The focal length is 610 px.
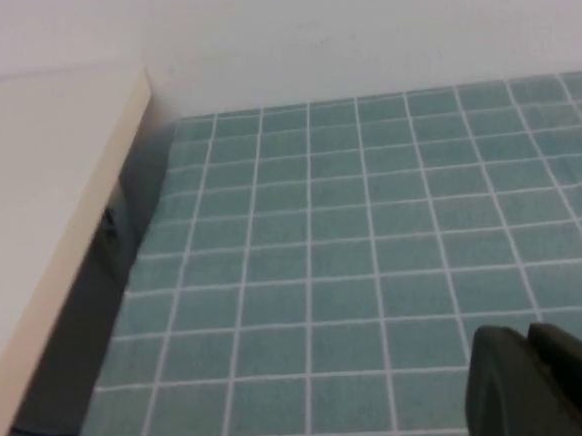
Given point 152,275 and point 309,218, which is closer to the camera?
point 152,275

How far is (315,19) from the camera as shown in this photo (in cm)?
56.0

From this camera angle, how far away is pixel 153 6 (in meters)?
0.554

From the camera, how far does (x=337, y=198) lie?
486 millimetres

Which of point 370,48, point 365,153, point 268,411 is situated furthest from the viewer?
point 370,48

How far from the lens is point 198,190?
20.33 inches

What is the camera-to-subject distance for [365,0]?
549 millimetres

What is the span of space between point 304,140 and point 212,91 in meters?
0.118

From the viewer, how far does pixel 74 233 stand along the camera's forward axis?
1.386ft

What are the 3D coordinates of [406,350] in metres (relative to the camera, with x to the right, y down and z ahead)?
(0.069, 0.079, 0.368)

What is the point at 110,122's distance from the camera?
0.518m

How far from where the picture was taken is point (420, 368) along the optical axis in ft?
1.171

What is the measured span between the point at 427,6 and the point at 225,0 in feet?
0.597

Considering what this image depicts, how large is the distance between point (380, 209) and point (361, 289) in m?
0.083

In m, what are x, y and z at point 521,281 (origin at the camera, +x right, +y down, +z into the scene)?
(0.148, 0.041, 0.398)

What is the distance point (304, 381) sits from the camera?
359mm

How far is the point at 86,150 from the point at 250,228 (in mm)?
146

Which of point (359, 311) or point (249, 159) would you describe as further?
point (249, 159)

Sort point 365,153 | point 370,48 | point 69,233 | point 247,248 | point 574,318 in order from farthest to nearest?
point 370,48 → point 365,153 → point 247,248 → point 69,233 → point 574,318

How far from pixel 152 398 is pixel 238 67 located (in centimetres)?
34.3

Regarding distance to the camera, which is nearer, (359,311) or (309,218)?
(359,311)

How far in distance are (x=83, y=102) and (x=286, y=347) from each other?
313 millimetres

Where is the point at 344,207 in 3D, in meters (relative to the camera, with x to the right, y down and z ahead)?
(0.042, -0.008, 0.476)
